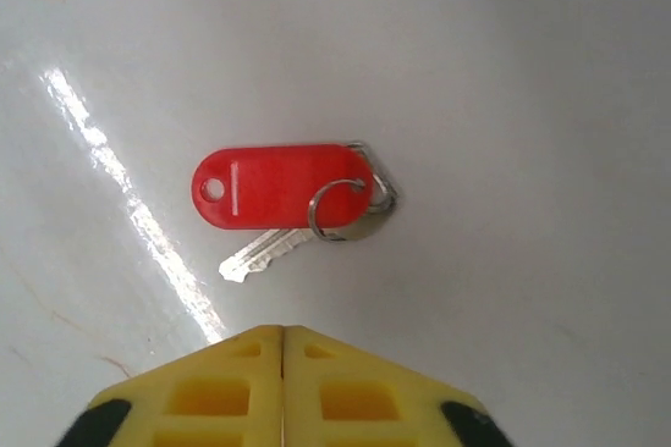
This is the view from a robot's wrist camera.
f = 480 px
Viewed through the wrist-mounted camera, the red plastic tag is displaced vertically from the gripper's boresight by 13 mm up.
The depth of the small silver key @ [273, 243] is 133 mm.
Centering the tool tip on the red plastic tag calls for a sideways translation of 7 mm to the left.
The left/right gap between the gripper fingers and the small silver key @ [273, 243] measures 3 mm to the left.
